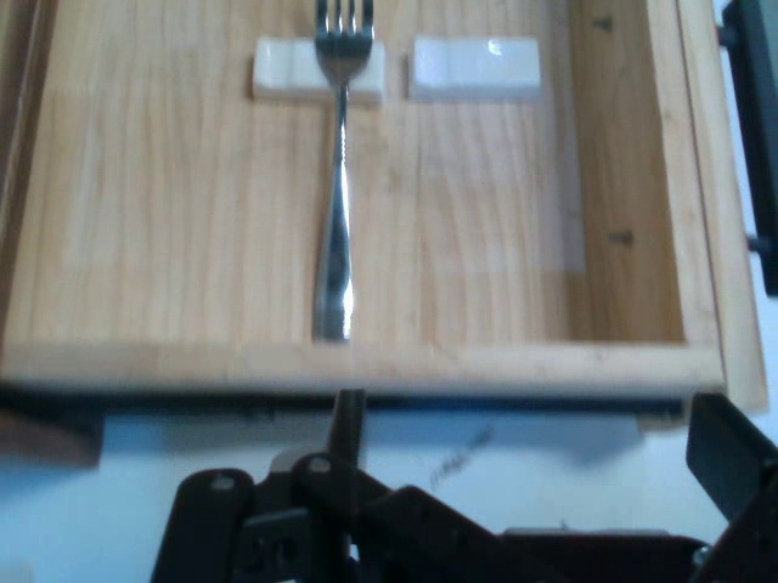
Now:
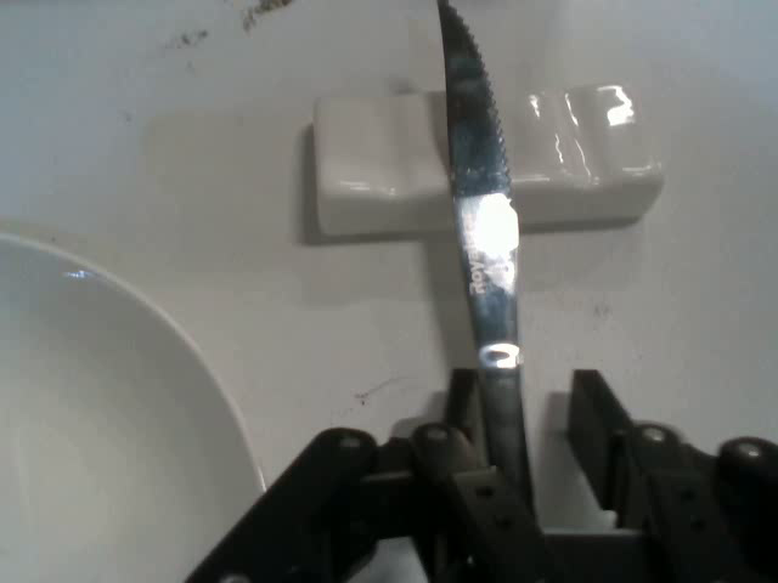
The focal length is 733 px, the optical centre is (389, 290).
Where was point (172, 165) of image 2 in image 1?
out of view
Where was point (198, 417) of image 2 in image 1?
out of view
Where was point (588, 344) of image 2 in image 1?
out of view
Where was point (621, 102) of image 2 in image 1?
out of view
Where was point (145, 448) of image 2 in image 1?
out of view
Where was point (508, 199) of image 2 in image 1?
out of view
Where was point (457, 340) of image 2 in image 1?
out of view
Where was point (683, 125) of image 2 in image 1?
out of view
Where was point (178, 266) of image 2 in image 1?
out of view
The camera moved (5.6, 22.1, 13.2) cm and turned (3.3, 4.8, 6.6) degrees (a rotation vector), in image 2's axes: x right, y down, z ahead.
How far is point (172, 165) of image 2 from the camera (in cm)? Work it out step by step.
In image 1: out of view, so can't triangulate
Depth ~ 23.5 cm
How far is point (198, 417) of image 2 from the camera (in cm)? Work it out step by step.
In image 1: out of view, so can't triangulate
Depth ~ 18.5 cm
